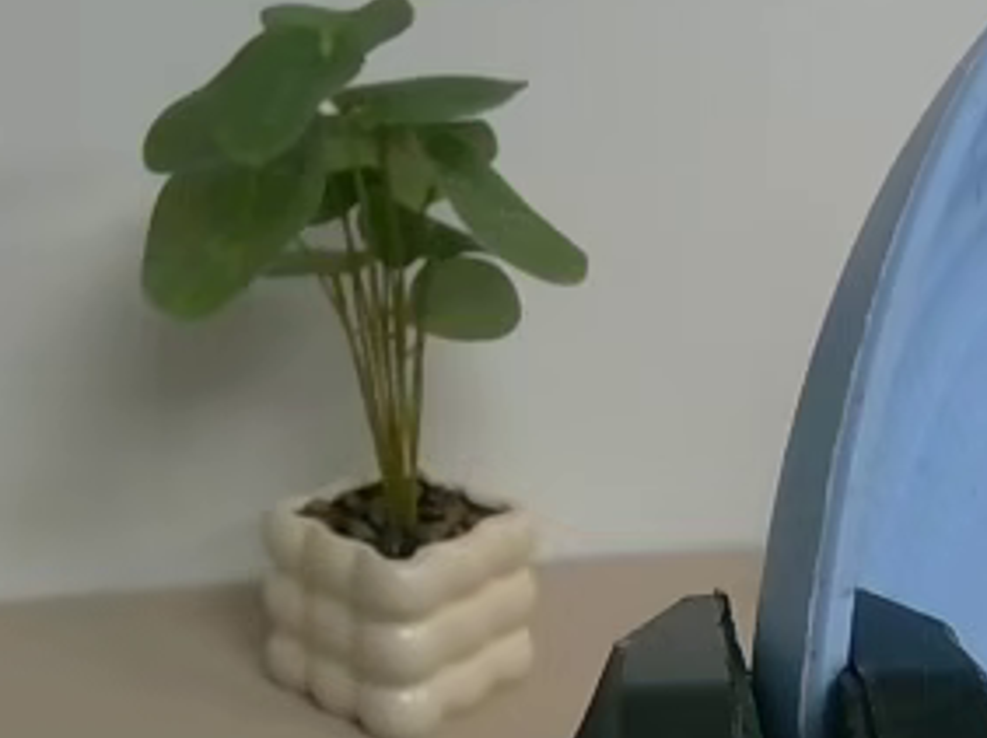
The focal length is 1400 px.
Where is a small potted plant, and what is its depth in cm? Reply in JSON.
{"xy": [309, 176], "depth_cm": 47.4}
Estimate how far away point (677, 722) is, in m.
0.08
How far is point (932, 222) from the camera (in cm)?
9.7
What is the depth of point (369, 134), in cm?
49.5
